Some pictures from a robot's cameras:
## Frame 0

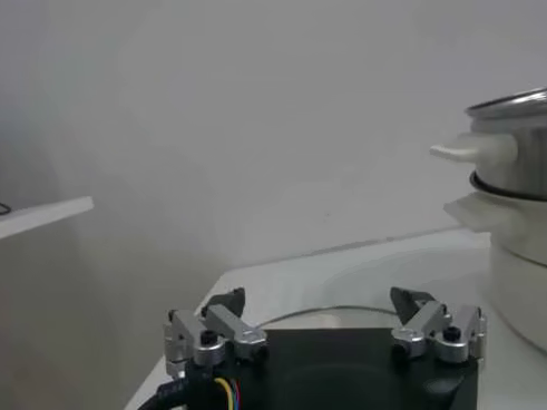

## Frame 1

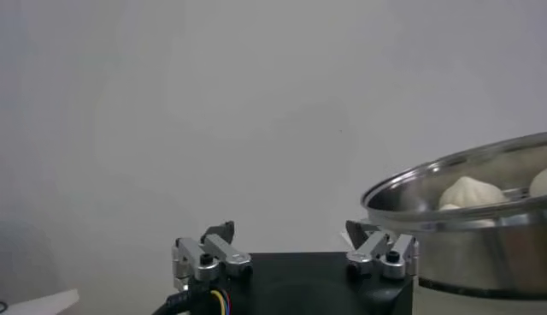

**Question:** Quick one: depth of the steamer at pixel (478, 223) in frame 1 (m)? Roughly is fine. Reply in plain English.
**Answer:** That's 0.21m.

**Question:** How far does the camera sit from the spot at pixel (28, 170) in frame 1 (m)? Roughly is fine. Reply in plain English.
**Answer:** It's roughly 0.67m from the lens.

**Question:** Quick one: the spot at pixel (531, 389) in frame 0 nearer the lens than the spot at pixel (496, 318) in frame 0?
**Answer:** yes

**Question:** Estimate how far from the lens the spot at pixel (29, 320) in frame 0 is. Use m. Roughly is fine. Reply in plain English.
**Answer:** Around 0.85m.

